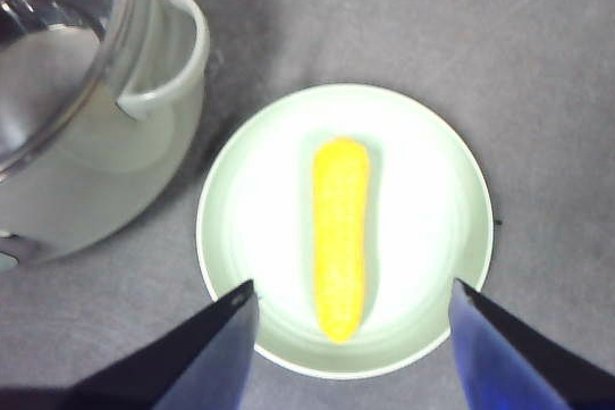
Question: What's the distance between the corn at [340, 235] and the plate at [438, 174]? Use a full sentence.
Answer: The plate at [438, 174] lies at a distance from the corn at [340, 235] of about 3.6 inches.

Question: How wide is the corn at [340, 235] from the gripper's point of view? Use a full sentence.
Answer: To grasp the corn at [340, 235], the gripper must open about 1.3 inches.

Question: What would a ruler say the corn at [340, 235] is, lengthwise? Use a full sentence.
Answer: The real-world length of the corn at [340, 235] comes to approximately 5.3 inches.

